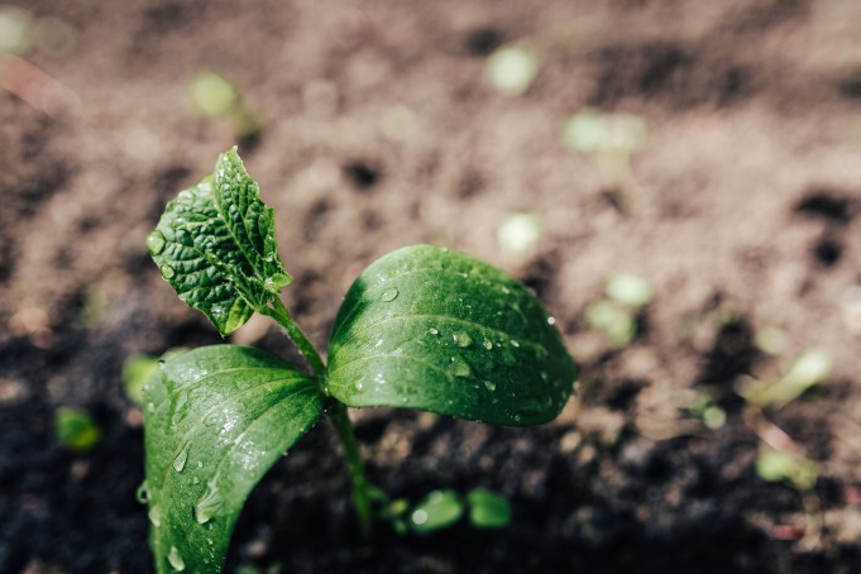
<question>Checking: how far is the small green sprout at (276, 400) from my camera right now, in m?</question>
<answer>0.120 metres</answer>
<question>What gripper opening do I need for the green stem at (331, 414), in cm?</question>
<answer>0.4 centimetres</answer>
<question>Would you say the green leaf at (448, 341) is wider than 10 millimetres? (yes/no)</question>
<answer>yes</answer>
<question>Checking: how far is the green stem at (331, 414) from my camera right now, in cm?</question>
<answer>13.3 centimetres</answer>
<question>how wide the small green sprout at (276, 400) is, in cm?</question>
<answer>6.9 centimetres</answer>
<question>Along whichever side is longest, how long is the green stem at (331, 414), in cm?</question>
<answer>5.0 centimetres</answer>
